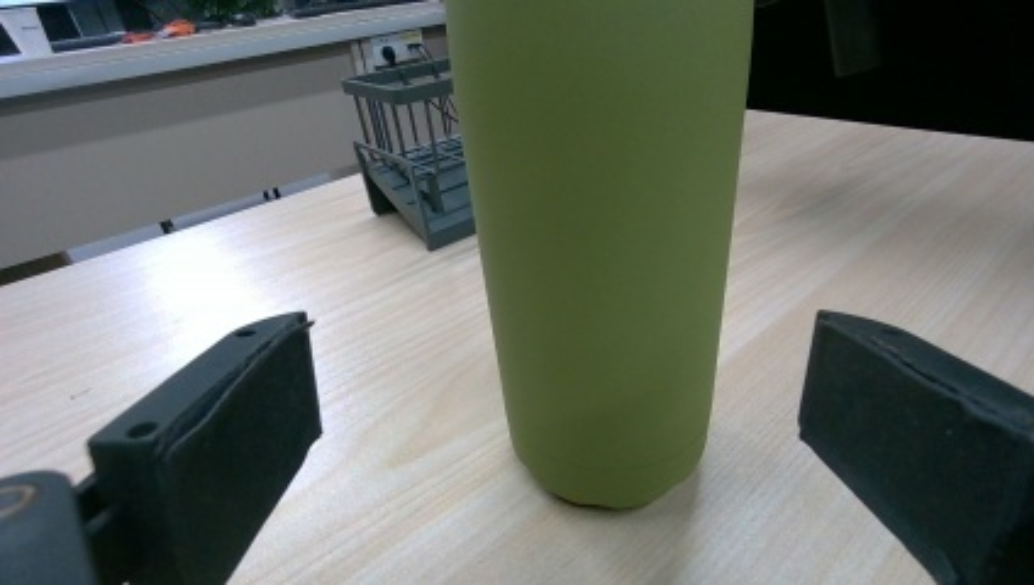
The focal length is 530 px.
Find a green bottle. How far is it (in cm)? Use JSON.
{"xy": [601, 81], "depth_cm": 10.2}
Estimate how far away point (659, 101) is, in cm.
10.5
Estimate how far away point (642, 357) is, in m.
0.137
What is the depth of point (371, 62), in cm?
160.5
